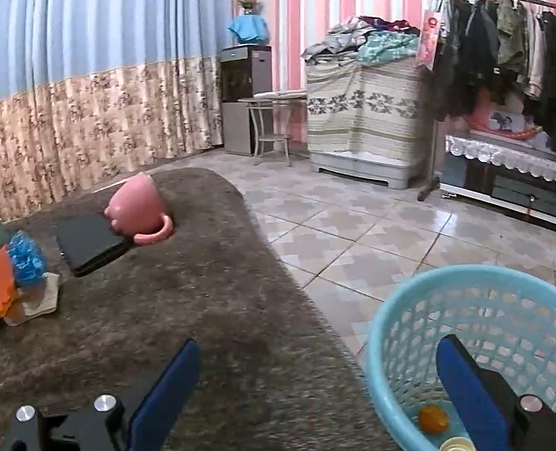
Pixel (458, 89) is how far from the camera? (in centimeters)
143 cm
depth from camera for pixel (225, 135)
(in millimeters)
2986 mm
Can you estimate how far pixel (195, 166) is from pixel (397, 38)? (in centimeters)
187 cm
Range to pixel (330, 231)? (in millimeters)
1456 mm
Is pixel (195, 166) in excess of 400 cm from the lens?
No
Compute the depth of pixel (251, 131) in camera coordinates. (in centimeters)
277 cm
